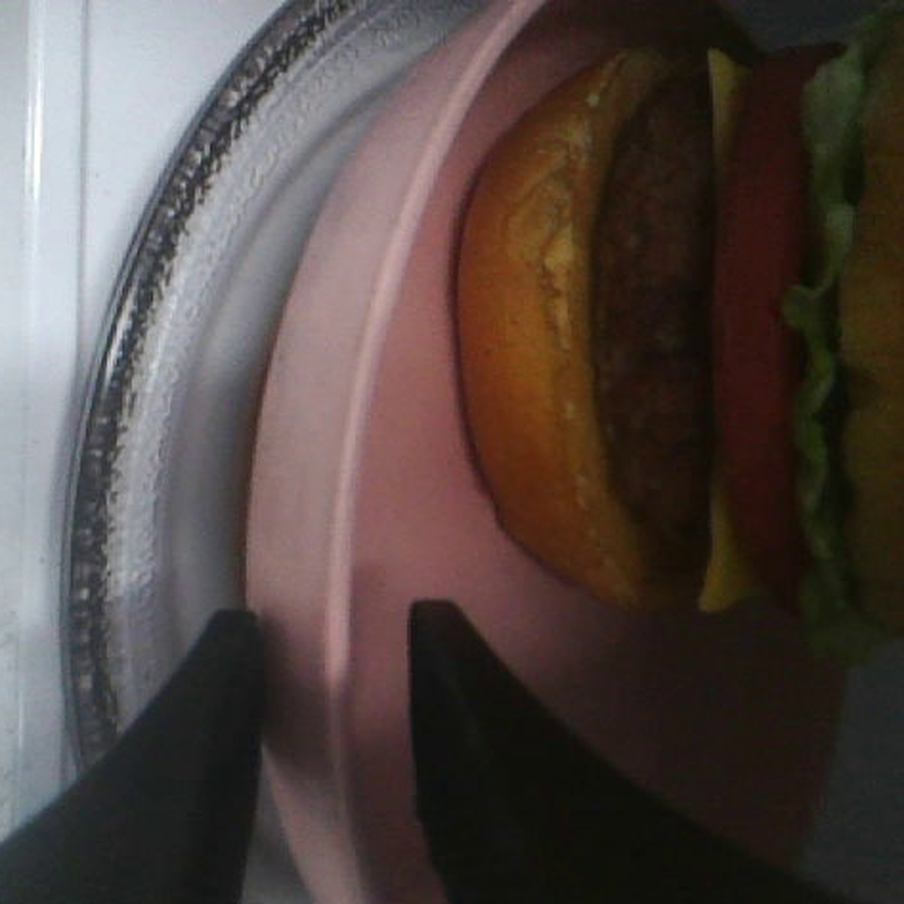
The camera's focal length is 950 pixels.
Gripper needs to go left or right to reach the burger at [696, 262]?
right
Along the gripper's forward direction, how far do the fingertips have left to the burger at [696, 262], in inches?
1.9
